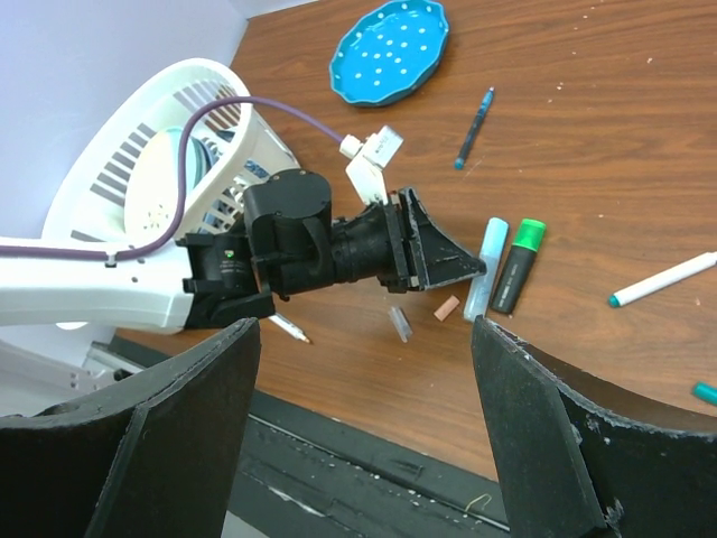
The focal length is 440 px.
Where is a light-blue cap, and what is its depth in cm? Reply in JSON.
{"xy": [496, 230], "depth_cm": 48.2}
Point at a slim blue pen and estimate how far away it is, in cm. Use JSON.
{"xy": [478, 118], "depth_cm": 55.8}
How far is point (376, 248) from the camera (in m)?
0.41
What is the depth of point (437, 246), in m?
0.43
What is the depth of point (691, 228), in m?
0.41
